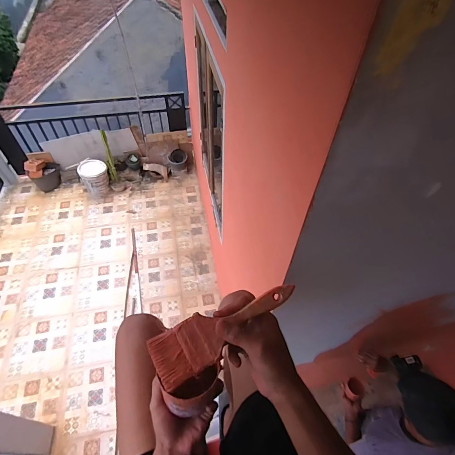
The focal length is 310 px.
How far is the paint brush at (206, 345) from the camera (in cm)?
39.6
